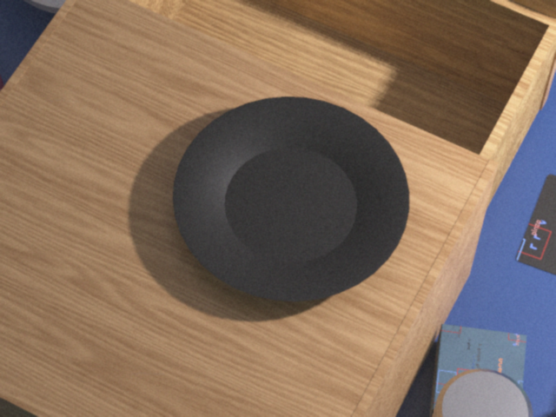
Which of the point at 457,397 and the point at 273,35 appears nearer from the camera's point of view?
the point at 457,397

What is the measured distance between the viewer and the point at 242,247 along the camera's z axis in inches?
46.98

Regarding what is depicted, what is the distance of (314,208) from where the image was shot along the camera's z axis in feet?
3.973

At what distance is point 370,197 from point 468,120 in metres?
0.257

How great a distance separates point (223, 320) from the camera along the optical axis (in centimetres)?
117.2

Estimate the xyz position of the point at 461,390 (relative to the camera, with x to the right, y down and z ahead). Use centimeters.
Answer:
(12.4, 12.3, 120.0)

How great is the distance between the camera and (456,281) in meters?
1.317

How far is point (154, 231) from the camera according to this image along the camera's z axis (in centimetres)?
120.4

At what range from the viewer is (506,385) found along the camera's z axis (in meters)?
1.203

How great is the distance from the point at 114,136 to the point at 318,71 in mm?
274

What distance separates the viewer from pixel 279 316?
1.174 m

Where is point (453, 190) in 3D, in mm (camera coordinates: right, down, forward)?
(121, -12, 1226)

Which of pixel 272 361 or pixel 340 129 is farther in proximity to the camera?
pixel 340 129

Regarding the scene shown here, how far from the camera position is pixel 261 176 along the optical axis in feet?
4.011

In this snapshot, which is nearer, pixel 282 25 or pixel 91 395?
pixel 91 395

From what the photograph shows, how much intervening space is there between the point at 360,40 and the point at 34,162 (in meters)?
0.362

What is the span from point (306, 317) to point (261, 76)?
7.64 inches

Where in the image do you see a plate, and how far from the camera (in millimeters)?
(291, 198), 1215 millimeters
